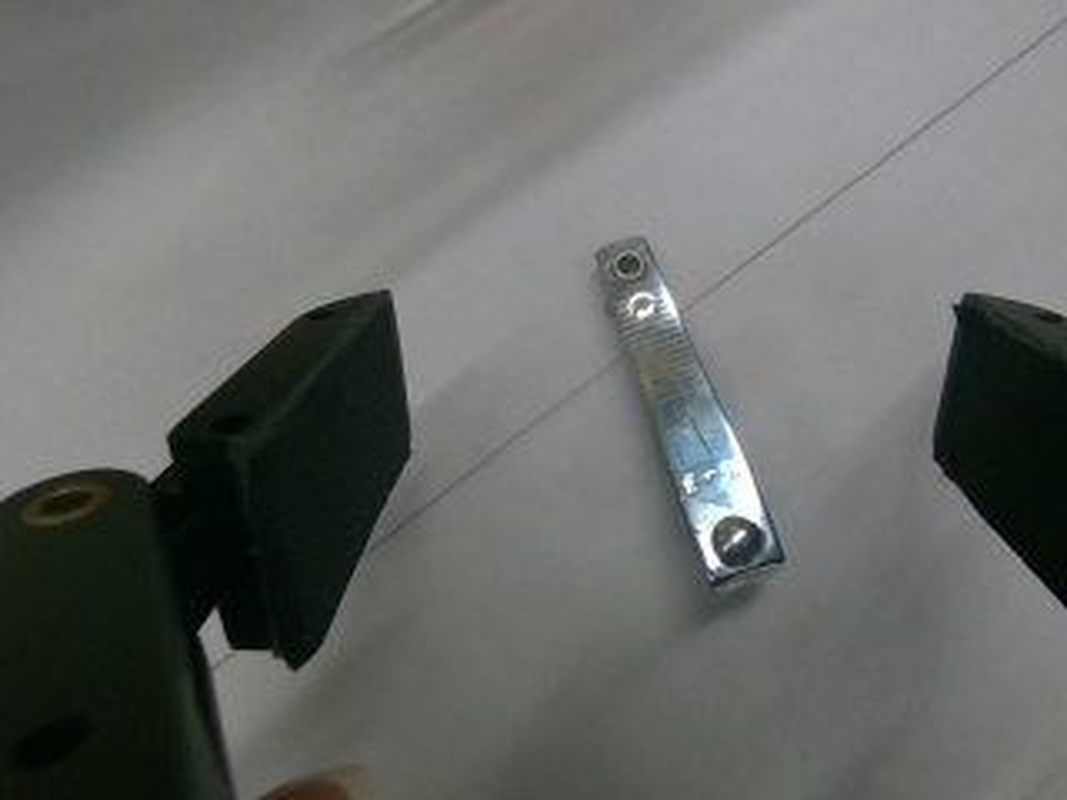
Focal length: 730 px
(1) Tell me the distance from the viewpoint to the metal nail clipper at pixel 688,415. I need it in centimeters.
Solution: It's roughly 11 cm from the lens.
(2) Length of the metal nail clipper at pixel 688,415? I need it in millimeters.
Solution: I'd guess 58 mm.
